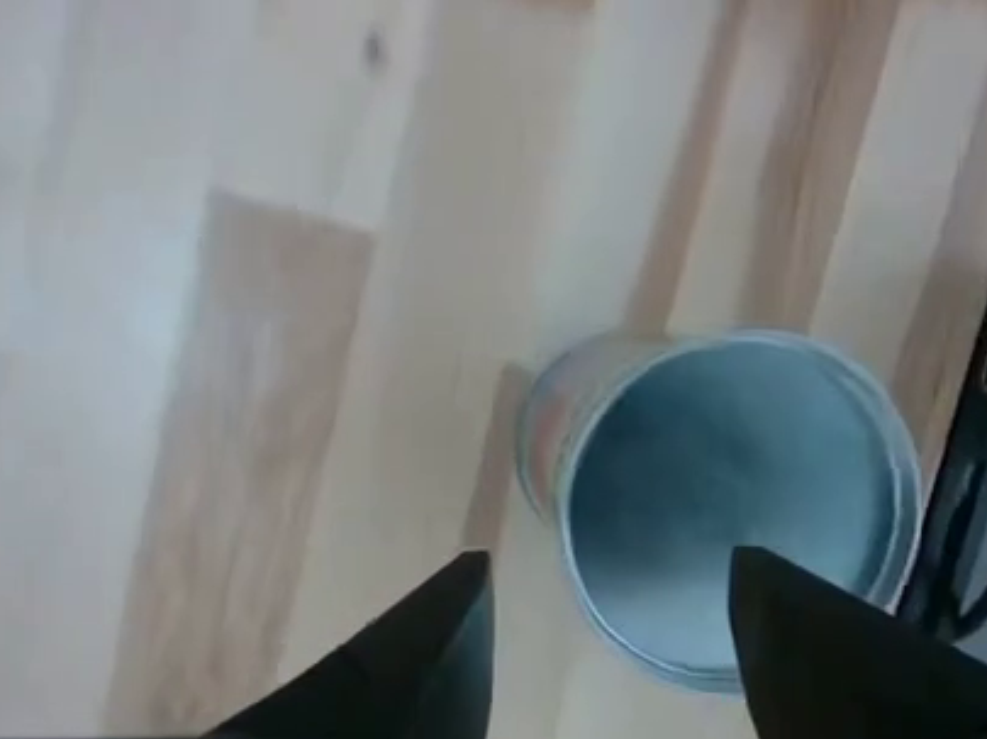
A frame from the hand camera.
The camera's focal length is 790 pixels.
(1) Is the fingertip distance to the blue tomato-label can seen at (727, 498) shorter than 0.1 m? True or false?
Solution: True.
